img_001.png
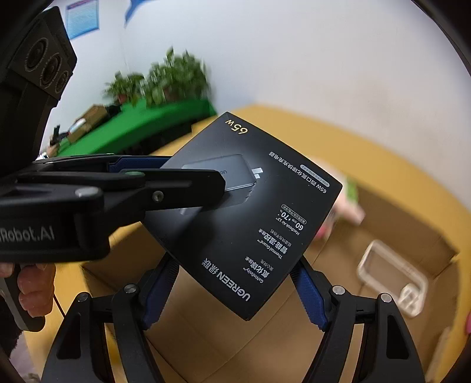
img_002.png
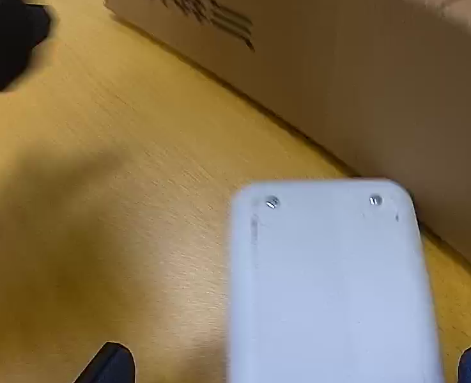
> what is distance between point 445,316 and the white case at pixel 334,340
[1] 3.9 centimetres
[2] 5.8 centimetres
2
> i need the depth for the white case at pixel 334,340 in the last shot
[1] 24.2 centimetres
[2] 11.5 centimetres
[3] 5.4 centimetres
2
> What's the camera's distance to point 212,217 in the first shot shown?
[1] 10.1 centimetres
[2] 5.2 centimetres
1
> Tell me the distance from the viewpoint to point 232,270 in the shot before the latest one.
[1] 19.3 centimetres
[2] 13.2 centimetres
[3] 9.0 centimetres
3
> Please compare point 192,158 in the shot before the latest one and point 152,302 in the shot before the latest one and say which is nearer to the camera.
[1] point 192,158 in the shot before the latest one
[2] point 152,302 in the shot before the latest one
2
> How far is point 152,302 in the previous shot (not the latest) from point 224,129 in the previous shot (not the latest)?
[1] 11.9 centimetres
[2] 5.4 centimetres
1
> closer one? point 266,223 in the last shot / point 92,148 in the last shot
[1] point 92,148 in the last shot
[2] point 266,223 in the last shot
2
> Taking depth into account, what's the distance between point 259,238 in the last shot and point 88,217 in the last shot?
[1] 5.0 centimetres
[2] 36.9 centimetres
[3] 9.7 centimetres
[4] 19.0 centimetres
3
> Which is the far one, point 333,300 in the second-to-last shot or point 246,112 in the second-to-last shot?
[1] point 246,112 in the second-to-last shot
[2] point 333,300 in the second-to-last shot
1
